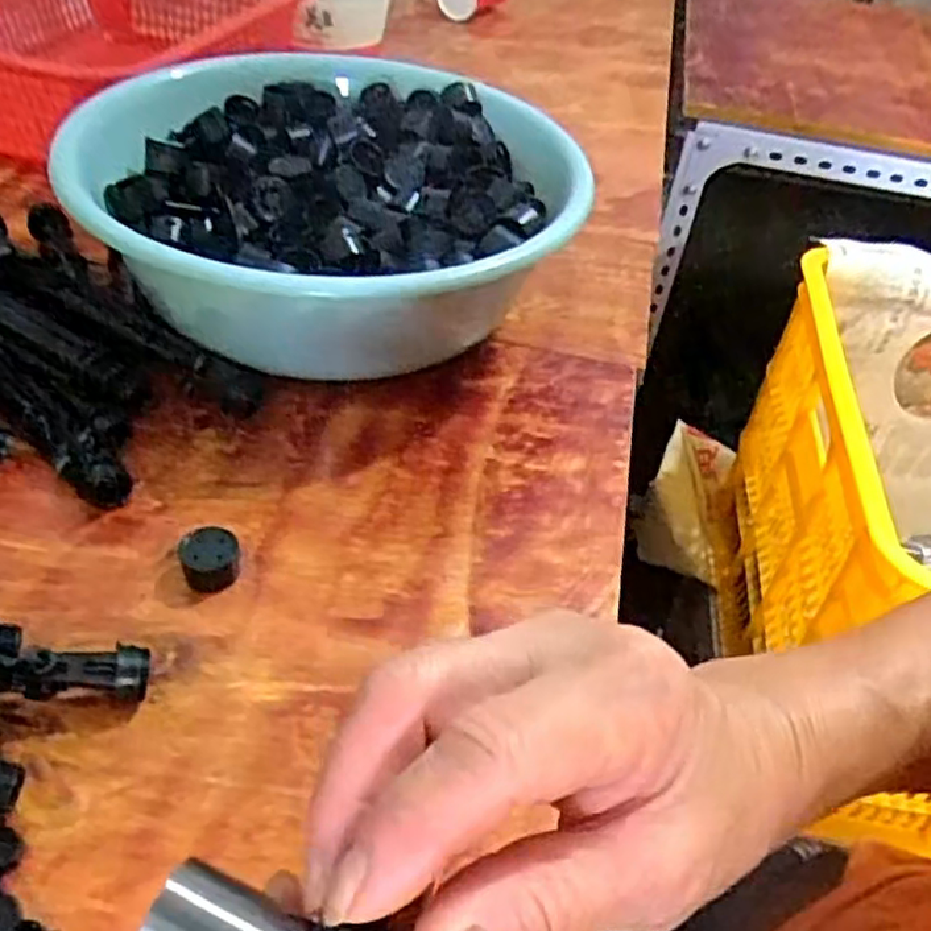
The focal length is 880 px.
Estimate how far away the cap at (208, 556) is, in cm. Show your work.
Endpoints: (208, 525), (208, 594)
Physical size ≈ 3.1 cm
Apparent size = 594 − 525 = 69 px
Distance = focal length × physical size / apparent size = 880 × 3.1 / 69 = 39.5 cm
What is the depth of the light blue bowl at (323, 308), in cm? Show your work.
Endpoints: (51, 187), (595, 187)
Physical size ≈ 33.9 cm
Apparent size = 595 − 51 = 544 px
Distance = focal length × physical size / apparent size = 880 × 33.9 / 544 = 54.8 cm
